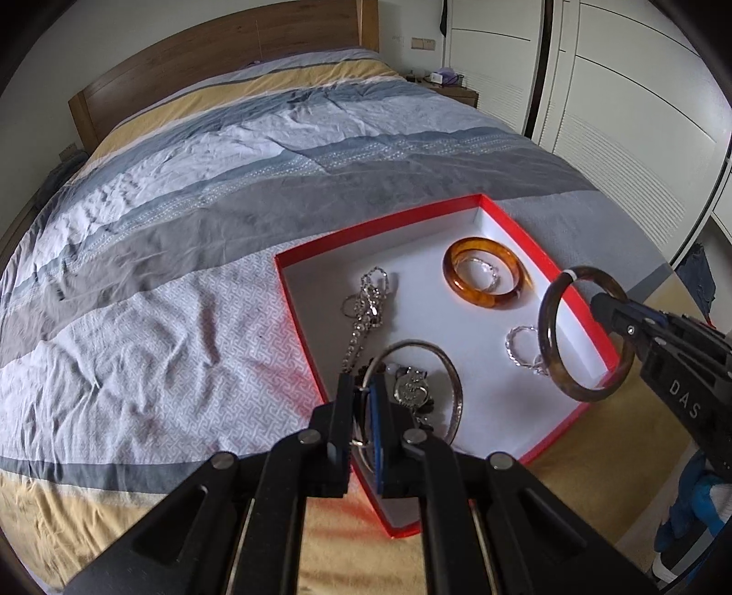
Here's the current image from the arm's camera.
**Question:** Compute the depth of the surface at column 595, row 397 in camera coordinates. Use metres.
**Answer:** 0.109 m

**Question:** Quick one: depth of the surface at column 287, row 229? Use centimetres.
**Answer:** 27.8 cm

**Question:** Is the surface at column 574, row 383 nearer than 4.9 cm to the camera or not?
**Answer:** no

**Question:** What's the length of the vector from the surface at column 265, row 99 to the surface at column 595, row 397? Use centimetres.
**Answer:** 109.6 cm

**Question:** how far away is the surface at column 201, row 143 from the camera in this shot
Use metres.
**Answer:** 0.521 m

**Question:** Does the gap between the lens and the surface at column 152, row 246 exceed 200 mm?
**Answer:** yes

